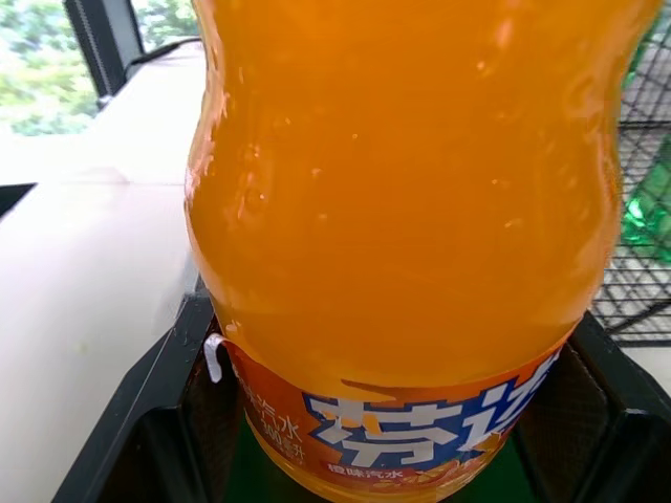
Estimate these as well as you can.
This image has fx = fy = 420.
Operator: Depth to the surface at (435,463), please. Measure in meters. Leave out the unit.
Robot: 0.063
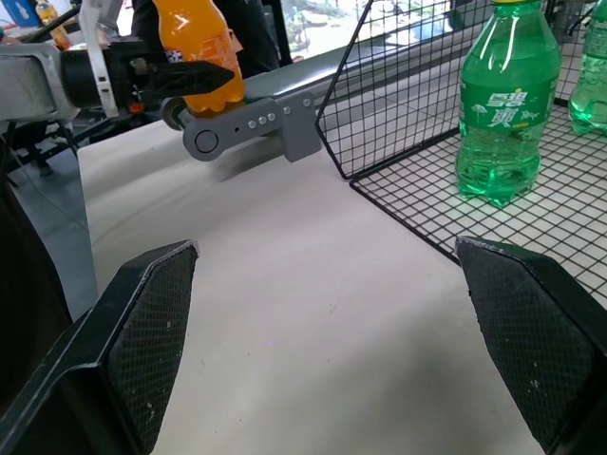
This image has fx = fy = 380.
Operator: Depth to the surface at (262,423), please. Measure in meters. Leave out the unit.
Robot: 0.192
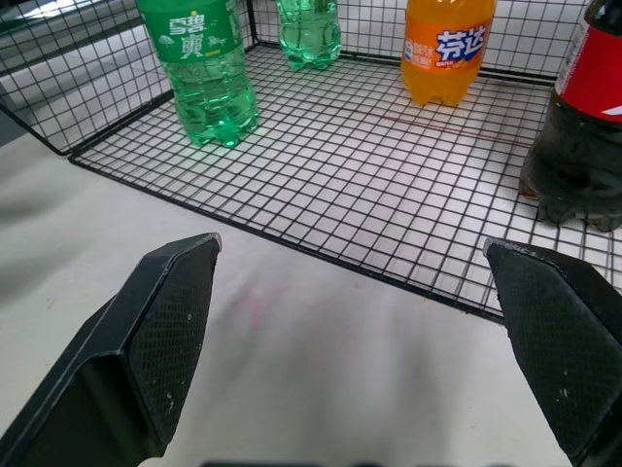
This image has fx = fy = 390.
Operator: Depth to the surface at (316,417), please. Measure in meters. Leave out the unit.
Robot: 0.148
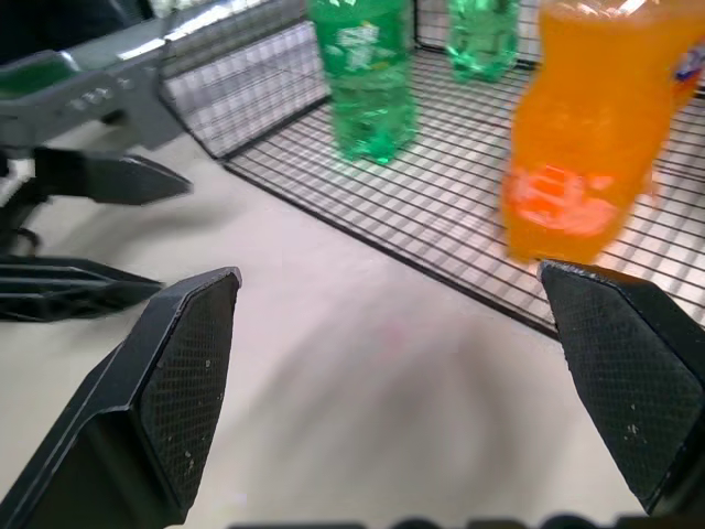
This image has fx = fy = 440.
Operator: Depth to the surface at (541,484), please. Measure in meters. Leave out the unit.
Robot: 0.153
